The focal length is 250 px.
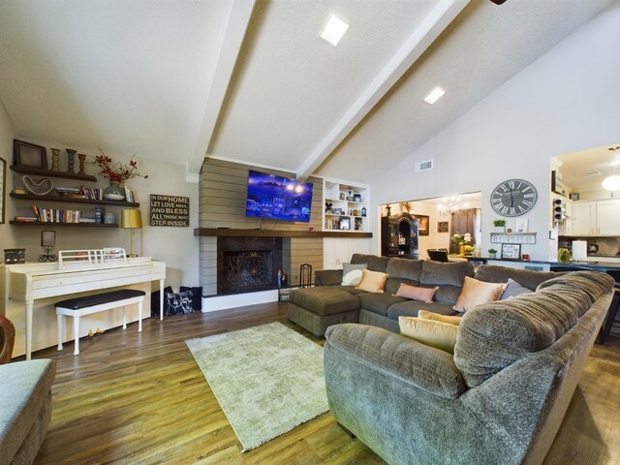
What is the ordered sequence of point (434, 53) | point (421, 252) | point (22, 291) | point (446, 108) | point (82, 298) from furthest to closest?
point (421, 252) > point (446, 108) > point (434, 53) > point (82, 298) > point (22, 291)

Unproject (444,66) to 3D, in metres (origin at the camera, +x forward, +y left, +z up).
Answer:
(3.59, -1.89, 2.35)

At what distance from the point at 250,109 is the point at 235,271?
2787 mm

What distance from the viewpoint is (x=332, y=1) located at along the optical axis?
2498 mm

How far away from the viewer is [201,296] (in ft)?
13.8

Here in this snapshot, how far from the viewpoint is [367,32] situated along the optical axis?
282cm

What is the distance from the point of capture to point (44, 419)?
4.72 ft

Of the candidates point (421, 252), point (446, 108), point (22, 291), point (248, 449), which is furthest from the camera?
point (421, 252)

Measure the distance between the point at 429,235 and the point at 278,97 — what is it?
22.1ft

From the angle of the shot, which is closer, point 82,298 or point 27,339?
point 27,339

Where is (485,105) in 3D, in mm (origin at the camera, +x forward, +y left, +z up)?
(4352, -3007, 2178)

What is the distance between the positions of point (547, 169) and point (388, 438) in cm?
443

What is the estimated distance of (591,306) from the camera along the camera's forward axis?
140 centimetres

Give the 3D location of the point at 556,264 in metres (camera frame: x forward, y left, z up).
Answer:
(3.49, -3.38, -0.44)

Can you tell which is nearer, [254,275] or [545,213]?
[545,213]

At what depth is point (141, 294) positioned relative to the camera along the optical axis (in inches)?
127

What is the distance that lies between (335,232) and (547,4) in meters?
4.39

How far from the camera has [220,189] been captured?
171 inches

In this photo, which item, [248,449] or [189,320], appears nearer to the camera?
[248,449]

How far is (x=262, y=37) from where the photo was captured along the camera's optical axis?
2.70m

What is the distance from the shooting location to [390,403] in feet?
3.99

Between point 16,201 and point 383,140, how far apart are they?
547cm

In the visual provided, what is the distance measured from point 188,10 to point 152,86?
3.36 ft
